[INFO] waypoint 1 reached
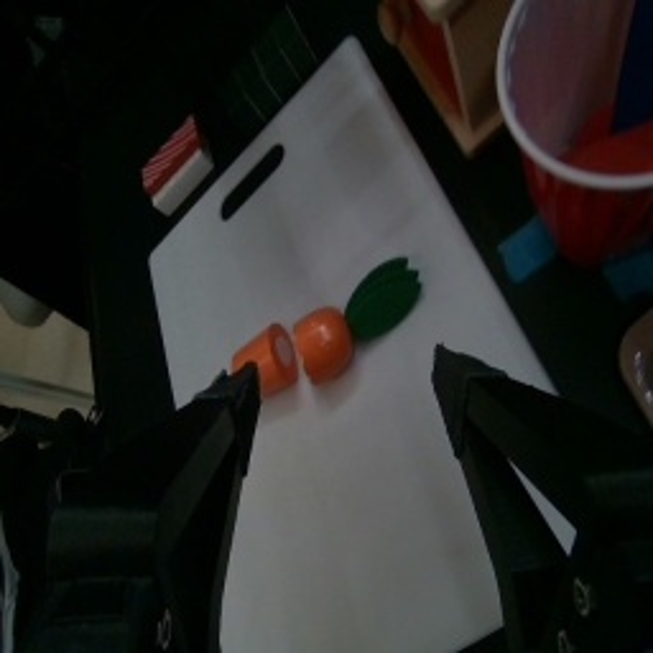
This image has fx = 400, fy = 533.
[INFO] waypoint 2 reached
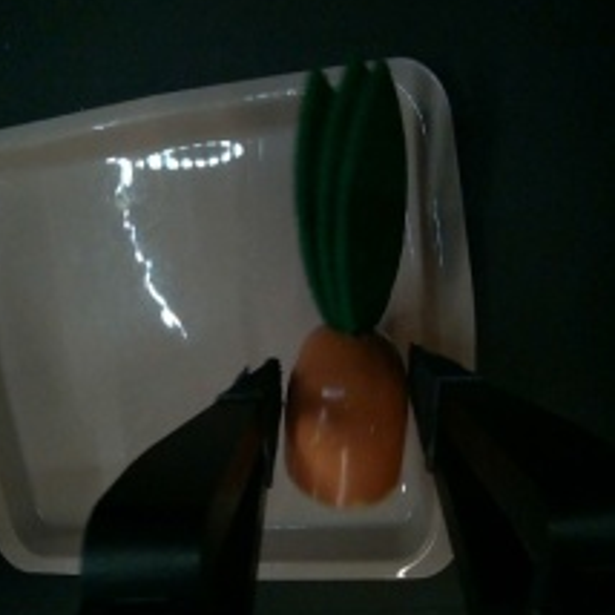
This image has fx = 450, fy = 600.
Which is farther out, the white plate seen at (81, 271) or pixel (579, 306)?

The white plate seen at (81, 271).

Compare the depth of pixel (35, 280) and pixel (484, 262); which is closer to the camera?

Pixel (484, 262).

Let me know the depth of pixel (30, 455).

21.3 cm.

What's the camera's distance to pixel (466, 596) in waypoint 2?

10.6 cm.

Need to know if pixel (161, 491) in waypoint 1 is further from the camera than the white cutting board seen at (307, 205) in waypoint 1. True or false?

False.

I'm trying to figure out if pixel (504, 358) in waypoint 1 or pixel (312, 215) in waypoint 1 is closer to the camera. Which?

Pixel (504, 358) in waypoint 1.

